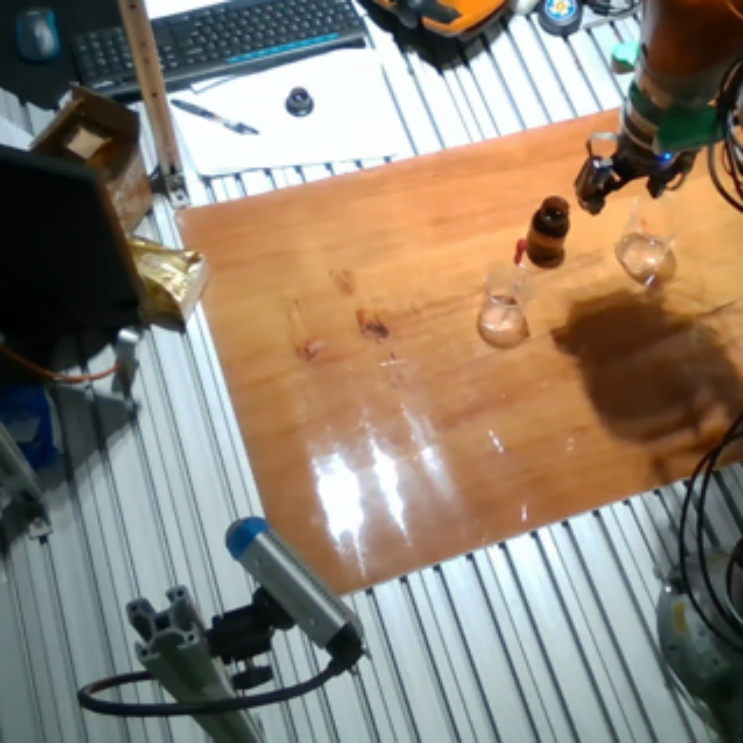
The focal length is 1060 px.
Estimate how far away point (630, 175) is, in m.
1.253
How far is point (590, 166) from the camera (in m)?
1.245
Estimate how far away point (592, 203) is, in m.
1.306
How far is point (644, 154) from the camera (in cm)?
120.0
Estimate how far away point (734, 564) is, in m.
1.004
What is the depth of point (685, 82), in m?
1.062
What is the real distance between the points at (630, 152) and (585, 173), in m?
0.067
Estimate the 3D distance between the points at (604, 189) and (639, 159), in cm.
7.7
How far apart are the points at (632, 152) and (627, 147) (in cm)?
0.8
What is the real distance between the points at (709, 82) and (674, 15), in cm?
10.1
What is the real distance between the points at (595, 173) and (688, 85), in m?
0.198
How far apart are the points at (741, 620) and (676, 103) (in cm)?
52.1
